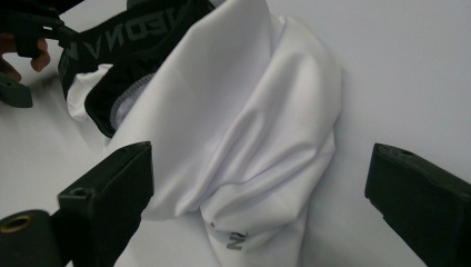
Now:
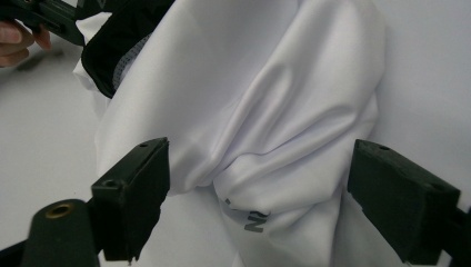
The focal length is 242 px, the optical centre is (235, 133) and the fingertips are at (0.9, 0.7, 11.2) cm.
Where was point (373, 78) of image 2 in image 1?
[330, 118]
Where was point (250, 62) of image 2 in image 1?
[230, 107]
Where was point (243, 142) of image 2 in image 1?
[225, 173]
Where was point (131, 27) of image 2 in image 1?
[127, 74]
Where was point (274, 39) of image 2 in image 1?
[250, 87]
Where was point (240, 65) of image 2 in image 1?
[221, 108]
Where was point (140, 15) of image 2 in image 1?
[135, 65]
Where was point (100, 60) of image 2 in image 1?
[100, 103]
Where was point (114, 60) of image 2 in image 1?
[112, 101]
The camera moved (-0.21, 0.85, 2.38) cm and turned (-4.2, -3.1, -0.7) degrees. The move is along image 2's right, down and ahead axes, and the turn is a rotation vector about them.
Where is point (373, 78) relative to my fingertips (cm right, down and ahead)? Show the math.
In image 1: (330, 118)
Lens distortion: small
Without the rotation = (330, 118) rotated by (4.2, 3.1, 0.7) degrees = (347, 101)
Parallax in x = 347 − 373 = -26 px
Pixels from centre = 347 − 235 = 112 px
Depth = (focal length × move right − pixels from centre × move ahead) / parallax = (242 × (-0.21) − 112 × 2.38) / (-26) = (-50.82 − 266.56) / (-26) = -317.38 / (-26) = 12.2 cm
Right of the camera = (x − centre x) × depth / focal length = (373 − 235) × 12.2 / 242 = 7.0 cm
Down from the camera = (y − centre y) × depth / focal length = (78 − 133) × 12.2 / 242 = -2.8 cm
Offset = (right, down, depth) − fingertips = (7.0, -2.8, 12.2) − (0.9, 0.7, 11.2) = (6.1, -3.5, 1.0) cm
Between the fingers? no
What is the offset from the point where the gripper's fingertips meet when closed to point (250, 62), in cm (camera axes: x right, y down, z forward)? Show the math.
In image 1: (230, 107)
Lens distortion: small
Without the rotation = (230, 107) rotated by (4.2, 3.1, 0.7) degrees = (244, 89)
Parallax in y = 89 − 62 = 27 px
Pixels from centre = 89 − 133 = -44 px
Depth = (focal length × move down − pixels from centre × move ahead) / parallax = (242 × 0.85 − (-44) × 2.38) / 27 = (205.7 − (-104.72)) / 27 = 310.42 / 27 = 11.5 cm
Right of the camera = (x − centre x) × depth / focal length = (250 − 235) × 11.5 / 242 = 0.7 cm
Down from the camera = (y − centre y) × depth / focal length = (62 − 133) × 11.5 / 242 = -3.4 cm
Offset = (right, down, depth) − fingertips = (0.7, -3.4, 11.5) − (0.9, 0.7, 11.2) = (-0.2, -4.1, 0.3) cm
Between the fingers? no
